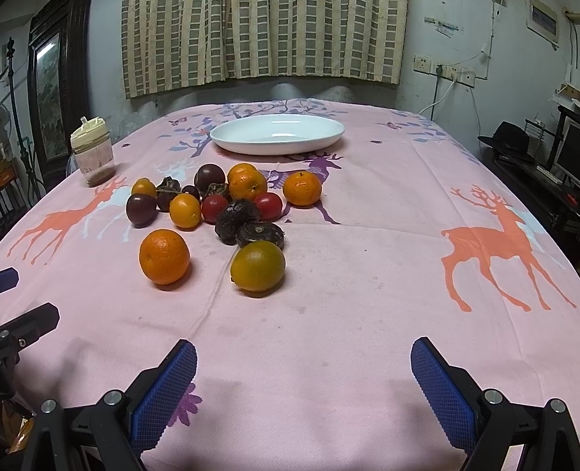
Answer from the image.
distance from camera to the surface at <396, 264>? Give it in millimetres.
216

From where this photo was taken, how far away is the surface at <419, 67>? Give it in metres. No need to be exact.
1.00

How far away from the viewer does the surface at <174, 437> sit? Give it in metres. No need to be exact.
0.10

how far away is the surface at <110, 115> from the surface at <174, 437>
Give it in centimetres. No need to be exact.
185

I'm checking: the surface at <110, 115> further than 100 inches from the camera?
no

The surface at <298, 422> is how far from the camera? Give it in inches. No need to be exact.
5

